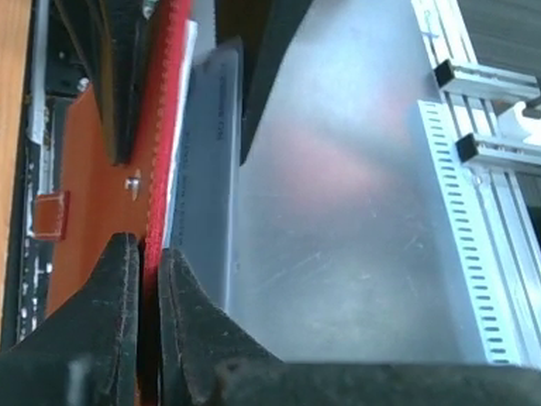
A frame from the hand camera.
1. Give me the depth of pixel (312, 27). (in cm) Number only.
75.4
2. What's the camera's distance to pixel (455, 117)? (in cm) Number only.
81.0
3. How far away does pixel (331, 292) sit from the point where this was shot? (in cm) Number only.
60.8
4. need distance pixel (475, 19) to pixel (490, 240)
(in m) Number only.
2.028
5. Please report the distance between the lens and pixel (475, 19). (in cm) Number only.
254.3
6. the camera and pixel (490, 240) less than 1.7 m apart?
Yes.
